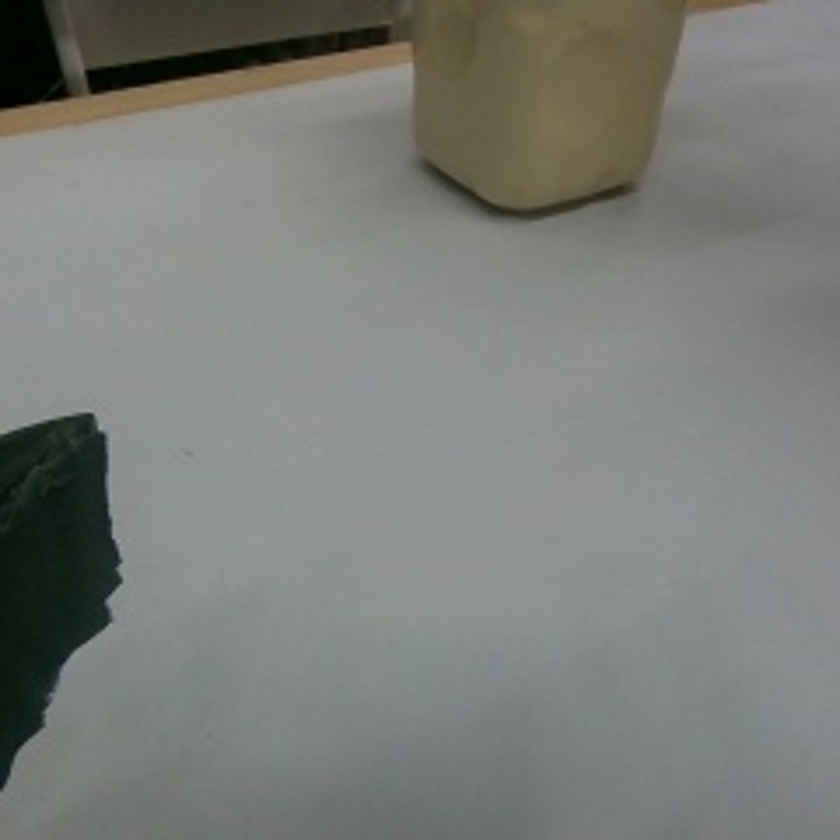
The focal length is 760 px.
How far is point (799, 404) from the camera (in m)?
0.222
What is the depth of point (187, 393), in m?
0.222
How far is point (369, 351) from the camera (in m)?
0.237
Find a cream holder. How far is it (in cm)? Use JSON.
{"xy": [551, 96], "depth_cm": 26.5}
